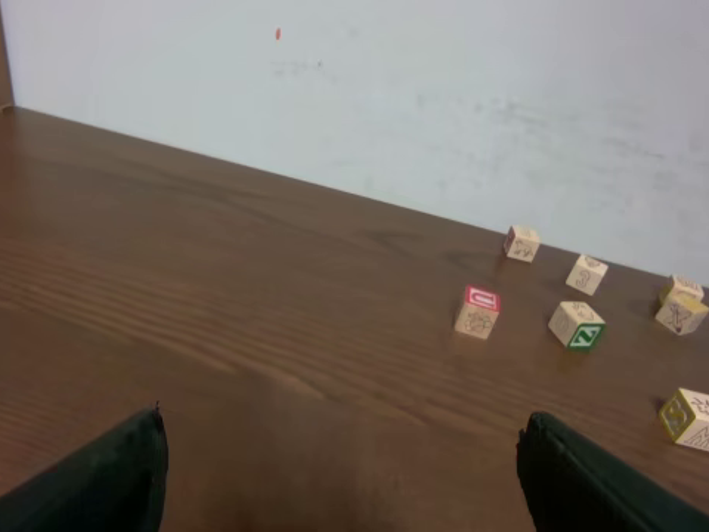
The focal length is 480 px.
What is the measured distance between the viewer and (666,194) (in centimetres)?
55.7

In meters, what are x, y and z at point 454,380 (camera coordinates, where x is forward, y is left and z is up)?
(0.369, -0.076, -0.088)

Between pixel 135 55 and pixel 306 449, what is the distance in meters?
0.53

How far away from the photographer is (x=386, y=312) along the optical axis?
425mm

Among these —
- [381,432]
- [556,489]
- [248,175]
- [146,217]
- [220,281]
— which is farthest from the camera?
[248,175]

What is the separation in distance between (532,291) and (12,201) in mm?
527

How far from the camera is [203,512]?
244mm

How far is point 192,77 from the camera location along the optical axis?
22.98 inches

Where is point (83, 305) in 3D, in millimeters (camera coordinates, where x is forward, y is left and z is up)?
(353, 203, -29)

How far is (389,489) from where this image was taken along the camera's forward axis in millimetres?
278

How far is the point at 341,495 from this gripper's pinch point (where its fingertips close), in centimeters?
19.8

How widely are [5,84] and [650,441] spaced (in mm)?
810

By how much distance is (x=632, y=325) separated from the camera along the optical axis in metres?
0.49

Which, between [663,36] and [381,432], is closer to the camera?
[381,432]

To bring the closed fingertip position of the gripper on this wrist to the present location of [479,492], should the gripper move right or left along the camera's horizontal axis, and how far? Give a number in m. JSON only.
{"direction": "right", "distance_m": 0.078}

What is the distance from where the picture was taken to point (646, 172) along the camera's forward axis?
549mm

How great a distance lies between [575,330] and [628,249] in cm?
23.9

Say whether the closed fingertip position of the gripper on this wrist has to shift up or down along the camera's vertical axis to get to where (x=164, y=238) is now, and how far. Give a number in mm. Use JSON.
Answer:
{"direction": "up", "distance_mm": 60}

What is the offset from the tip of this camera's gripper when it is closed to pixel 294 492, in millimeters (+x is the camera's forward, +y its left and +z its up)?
(169, 31, -92)

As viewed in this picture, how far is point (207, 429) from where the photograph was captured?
0.940 feet

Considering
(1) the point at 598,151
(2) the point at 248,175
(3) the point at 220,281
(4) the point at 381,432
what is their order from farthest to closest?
(2) the point at 248,175 → (1) the point at 598,151 → (3) the point at 220,281 → (4) the point at 381,432

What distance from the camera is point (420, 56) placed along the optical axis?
0.53 metres

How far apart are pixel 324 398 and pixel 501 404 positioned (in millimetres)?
134

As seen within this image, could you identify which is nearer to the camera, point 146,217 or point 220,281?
point 220,281

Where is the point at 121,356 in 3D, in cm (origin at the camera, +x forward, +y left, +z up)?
(31.9, 15.7, -6.1)

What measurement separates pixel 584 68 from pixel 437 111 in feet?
0.52

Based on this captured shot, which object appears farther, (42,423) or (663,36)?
(663,36)
